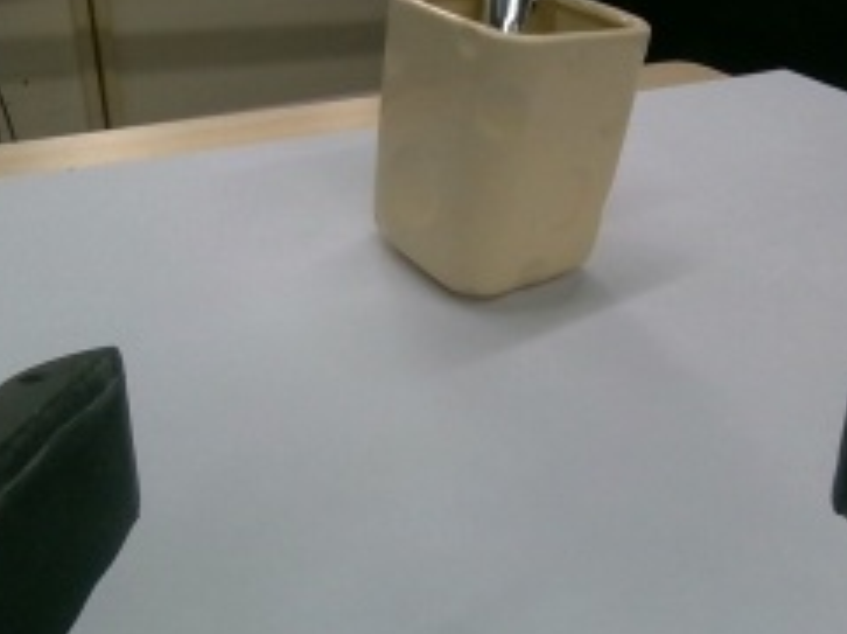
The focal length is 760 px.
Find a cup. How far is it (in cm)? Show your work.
Position in the image: (509, 131)
Edges: (494, 291), (518, 29)
Size in pixels = √((518 − 494)² + (291 − 29)²) = 263 px
Real size ≈ 10.1 cm
Depth = focal length × real size / size in pixels = 760 × 10.1 / 263 = 29.2 cm
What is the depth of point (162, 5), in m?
1.397
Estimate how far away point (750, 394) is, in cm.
28.4
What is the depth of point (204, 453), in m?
0.233
